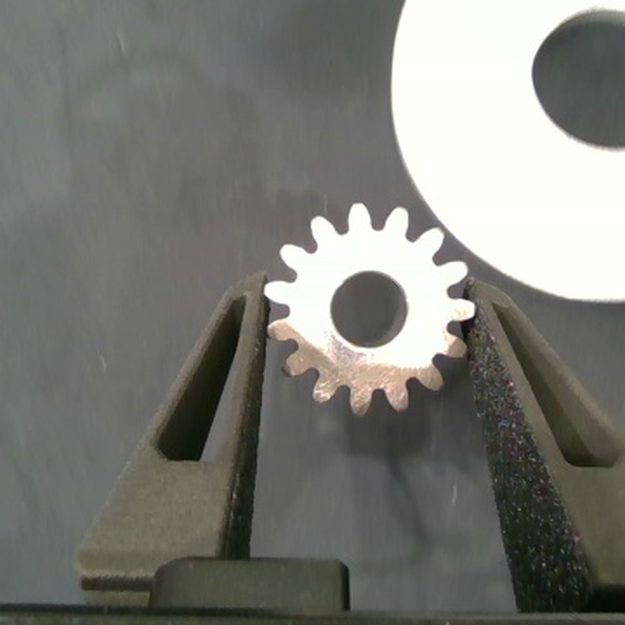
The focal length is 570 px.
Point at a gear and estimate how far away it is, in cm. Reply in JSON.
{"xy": [370, 370], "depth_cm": 10.9}
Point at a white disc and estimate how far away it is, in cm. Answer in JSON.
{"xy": [582, 216], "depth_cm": 18.0}
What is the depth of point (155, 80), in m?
0.19
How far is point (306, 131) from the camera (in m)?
0.19
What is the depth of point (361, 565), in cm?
18.5
